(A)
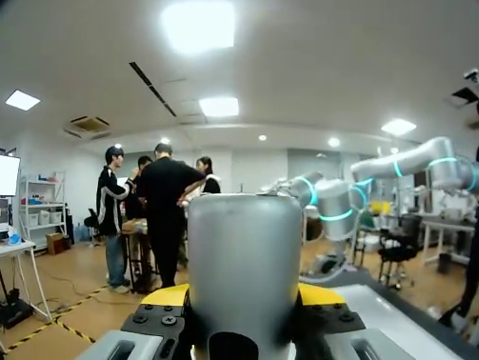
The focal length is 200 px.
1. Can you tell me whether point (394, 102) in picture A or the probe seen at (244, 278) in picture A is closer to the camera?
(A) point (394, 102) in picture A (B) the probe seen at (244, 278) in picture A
(B)
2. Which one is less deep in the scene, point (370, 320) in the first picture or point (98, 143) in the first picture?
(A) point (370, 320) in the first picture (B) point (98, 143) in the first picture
(A)
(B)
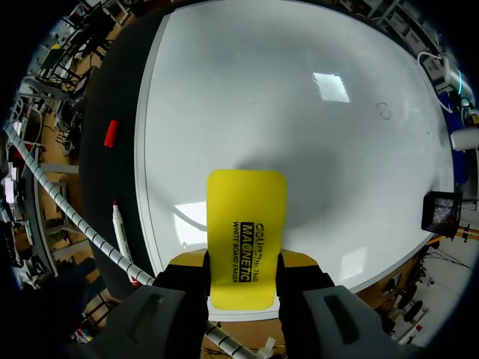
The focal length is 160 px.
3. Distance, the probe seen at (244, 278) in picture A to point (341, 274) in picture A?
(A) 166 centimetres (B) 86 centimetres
(B)
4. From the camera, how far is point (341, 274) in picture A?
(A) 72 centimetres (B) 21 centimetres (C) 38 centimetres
(A)
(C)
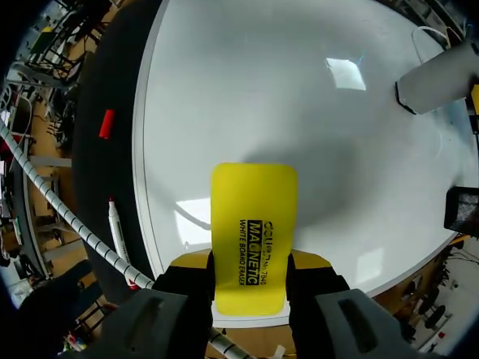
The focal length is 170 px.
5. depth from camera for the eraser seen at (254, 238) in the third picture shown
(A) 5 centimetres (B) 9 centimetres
(B)
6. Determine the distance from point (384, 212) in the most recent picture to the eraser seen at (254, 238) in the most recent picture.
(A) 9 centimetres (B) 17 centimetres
(B)
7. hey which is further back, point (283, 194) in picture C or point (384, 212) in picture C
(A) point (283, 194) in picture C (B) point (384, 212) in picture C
(B)
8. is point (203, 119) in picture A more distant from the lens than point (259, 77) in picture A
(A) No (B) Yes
(B)
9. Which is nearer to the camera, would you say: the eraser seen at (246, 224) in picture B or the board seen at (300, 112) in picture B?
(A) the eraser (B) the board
(A)
